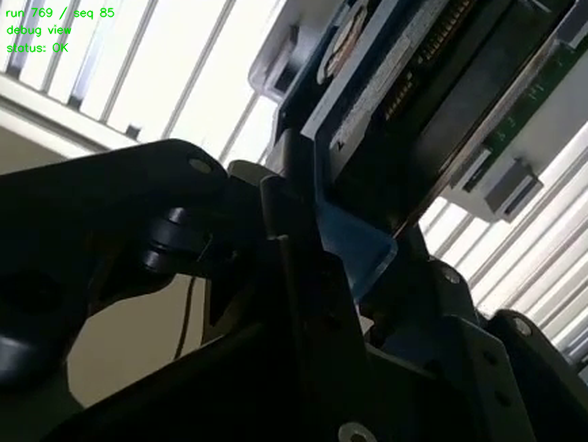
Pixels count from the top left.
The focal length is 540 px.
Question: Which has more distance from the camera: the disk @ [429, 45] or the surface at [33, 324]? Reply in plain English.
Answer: It would be the disk @ [429, 45].

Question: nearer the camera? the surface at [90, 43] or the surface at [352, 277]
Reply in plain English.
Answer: Closer: the surface at [352, 277]

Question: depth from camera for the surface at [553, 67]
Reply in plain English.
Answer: Estimated at 30.8 centimetres.

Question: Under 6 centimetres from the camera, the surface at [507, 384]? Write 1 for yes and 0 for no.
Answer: 0

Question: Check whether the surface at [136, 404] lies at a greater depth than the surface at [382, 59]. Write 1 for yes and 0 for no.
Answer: 0

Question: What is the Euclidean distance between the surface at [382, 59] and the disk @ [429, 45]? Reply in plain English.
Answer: Just about 1.9 centimetres.

